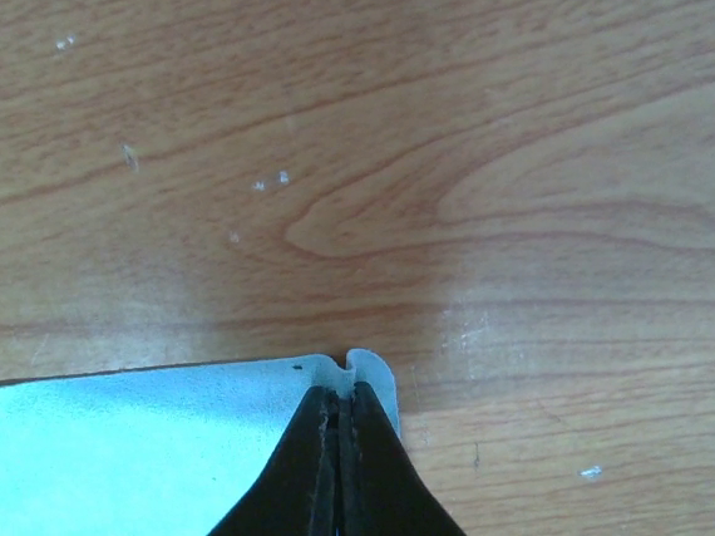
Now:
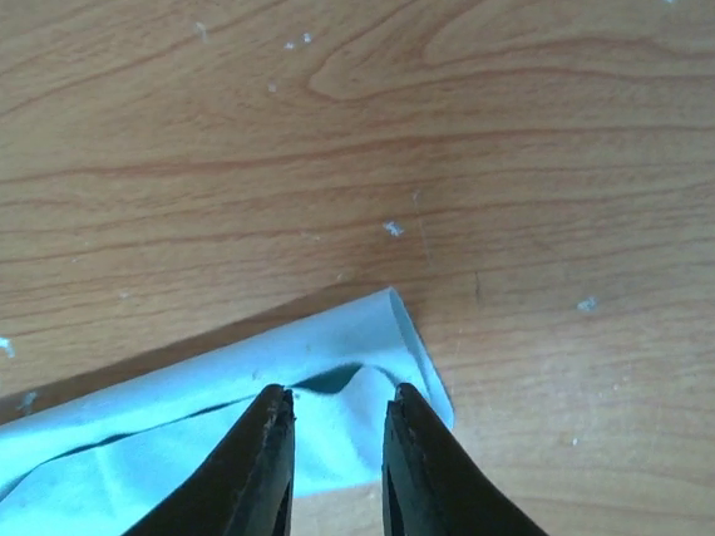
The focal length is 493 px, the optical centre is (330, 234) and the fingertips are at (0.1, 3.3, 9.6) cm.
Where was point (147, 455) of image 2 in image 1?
out of view
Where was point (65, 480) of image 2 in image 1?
out of view
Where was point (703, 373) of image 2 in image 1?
[693, 531]
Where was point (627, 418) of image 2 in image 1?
out of view
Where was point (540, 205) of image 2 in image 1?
[555, 377]
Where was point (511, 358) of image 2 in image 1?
[505, 522]
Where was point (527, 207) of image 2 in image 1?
[541, 380]
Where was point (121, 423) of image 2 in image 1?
out of view
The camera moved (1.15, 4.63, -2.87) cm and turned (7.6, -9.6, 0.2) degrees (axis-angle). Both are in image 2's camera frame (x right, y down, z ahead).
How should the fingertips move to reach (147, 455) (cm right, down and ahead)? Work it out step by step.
Same point in image 1: out of view, so can't triangulate
Depth ≈ 12.7 cm
Right of the camera = (x - centre x) × depth / focal length = (147 - 330) × 12.7 / 493 = -4.7 cm
Down from the camera = (y - centre y) × depth / focal length = (455 - 234) × 12.7 / 493 = 5.7 cm
From the fingertips = (right, down, depth) - fingertips = (-4.7, 5.7, 12.7) - (0.1, 3.3, 9.6) = (-4.8, 2.4, 3.1) cm
Between the fingers? no
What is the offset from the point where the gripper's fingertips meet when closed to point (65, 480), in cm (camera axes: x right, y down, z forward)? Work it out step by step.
Same point in image 1: out of view, so can't triangulate
Depth ≈ 13.1 cm
Right of the camera ≈ -7.2 cm
Down from the camera ≈ 6.6 cm
From the fingertips = (right, down, depth) - fingertips = (-7.2, 6.6, 13.1) - (0.1, 3.3, 9.6) = (-7.3, 3.3, 3.5) cm
Between the fingers? no
